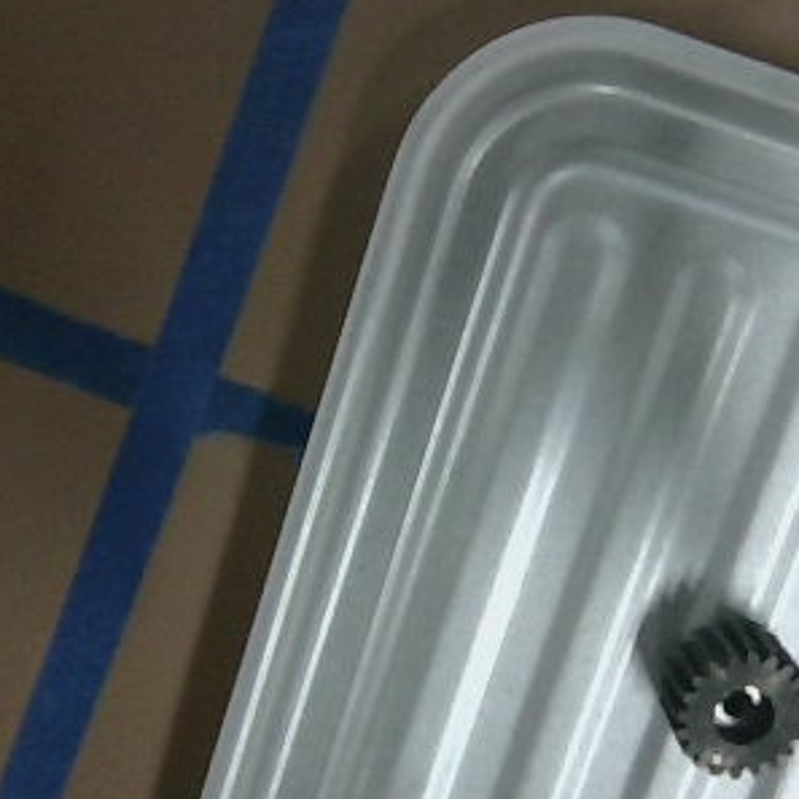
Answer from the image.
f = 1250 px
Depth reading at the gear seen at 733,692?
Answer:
192 mm
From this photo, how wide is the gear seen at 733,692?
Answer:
21 mm
